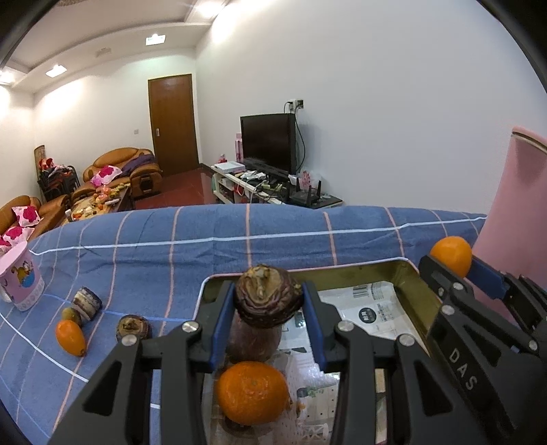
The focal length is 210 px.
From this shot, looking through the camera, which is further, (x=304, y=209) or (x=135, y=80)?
(x=135, y=80)

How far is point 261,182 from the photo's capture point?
1558 mm

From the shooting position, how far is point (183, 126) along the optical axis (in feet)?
11.601

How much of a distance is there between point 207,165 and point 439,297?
414.0 centimetres

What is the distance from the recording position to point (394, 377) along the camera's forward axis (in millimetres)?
53

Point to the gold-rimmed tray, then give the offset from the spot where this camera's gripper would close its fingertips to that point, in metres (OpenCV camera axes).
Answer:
(415, 298), offset (0.148, 0.029, 0.033)

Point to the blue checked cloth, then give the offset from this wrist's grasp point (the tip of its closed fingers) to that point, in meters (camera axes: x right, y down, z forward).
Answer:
(144, 246), offset (-0.150, -0.019, 0.093)

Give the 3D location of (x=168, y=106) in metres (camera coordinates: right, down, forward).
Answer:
(-1.918, -2.479, 3.185)

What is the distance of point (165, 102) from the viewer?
3.123 m

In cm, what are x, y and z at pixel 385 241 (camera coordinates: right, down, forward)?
(13.7, 0.9, 21.7)

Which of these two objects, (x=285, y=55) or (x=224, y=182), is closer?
(x=285, y=55)

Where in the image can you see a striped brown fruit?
(87,303)

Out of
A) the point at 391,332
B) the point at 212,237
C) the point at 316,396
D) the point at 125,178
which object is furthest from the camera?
the point at 125,178

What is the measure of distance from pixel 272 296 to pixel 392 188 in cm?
112.1

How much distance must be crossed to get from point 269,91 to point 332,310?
6.489ft

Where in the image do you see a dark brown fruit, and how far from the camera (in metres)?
(268, 296), 0.102 metres

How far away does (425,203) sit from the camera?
807 millimetres

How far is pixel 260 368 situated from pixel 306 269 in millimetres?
92

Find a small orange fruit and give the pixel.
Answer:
[70,337]

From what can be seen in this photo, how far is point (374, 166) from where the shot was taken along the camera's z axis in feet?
3.323

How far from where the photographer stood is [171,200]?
2.647 meters

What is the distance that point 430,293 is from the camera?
138mm
